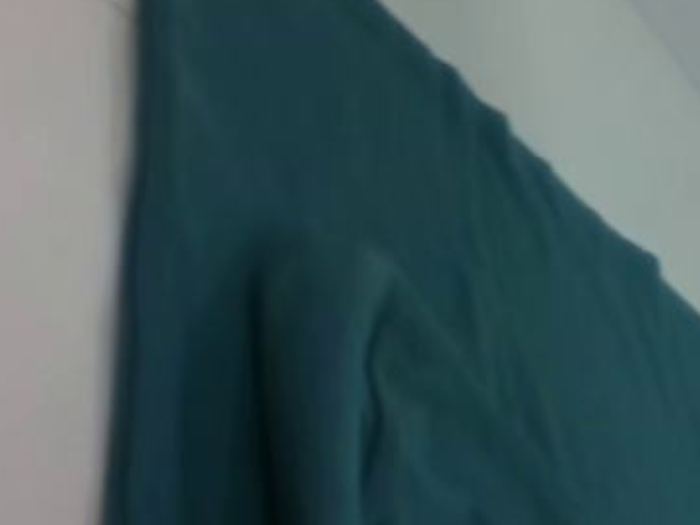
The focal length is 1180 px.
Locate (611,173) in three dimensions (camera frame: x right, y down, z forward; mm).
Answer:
(160, -55, 715)

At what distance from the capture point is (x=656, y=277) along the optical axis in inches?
26.40

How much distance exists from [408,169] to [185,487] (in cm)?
22.8

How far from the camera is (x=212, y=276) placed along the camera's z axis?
0.315 meters

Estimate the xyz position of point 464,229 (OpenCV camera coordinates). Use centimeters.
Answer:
(4.7, -1.4, 48.1)

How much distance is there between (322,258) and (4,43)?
114 millimetres

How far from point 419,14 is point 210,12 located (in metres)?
0.198

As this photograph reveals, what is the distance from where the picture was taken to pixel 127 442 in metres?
0.266

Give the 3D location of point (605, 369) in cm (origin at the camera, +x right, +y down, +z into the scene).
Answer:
(11.6, 4.8, 52.9)

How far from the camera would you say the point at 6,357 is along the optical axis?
9.97 inches

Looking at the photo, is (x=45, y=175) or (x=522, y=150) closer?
(x=45, y=175)

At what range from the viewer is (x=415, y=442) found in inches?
14.10

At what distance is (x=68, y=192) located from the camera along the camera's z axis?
11.72 inches

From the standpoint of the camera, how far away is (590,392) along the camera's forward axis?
49.9cm

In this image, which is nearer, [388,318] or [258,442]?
[258,442]

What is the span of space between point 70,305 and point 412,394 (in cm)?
13.2

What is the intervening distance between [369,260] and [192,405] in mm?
130

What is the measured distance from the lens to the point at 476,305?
45.0cm

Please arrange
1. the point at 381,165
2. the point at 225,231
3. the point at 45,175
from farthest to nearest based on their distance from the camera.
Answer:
the point at 381,165, the point at 225,231, the point at 45,175

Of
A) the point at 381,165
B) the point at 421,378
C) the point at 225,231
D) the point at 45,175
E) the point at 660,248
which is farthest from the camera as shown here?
the point at 660,248

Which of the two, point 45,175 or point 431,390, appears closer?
point 45,175

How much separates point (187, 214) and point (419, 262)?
0.422 feet

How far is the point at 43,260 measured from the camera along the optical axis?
27.8 centimetres
